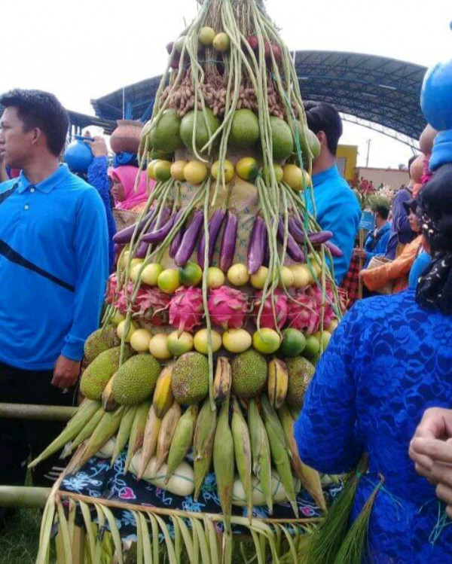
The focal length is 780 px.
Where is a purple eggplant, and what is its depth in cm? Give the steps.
Position in the image: (229, 241)
Opposite edges: (224, 271), (233, 209)
Apparent span = √((233 - 224)² + (271 - 209)²) = 63 px
Real span ≈ 16.8 cm
Depth = focal length × real span / apparent span = 780 × 16.8 / 63 = 208.0 cm
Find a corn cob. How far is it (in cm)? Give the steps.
Position in the image: (224, 462)
Opposite edges: (224, 402), (227, 533)
Apparent span = √((227 - 224)² + (533 - 402)²) = 131 px
Real span ≈ 33.3 cm
Depth = focal length × real span / apparent span = 780 × 33.3 / 131 = 198.3 cm
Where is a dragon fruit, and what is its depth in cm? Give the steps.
Position in the image: (186, 309)
Opposite edges: (181, 332), (190, 287)
Apparent span = √((190 - 181)² + (332 - 287)²) = 46 px
Real span ≈ 12.2 cm
Depth = focal length × real span / apparent span = 780 × 12.2 / 46 = 206.9 cm
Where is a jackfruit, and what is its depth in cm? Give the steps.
Position in the image: (102, 372)
Opposite edges: (83, 394), (126, 346)
Apparent span = √((126 - 83)² + (394 - 346)²) = 64 px
Real span ≈ 17.7 cm
Depth = focal length × real span / apparent span = 780 × 17.7 / 64 = 215.7 cm
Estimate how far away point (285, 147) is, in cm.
214.9
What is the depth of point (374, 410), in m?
1.657
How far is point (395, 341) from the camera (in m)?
1.611
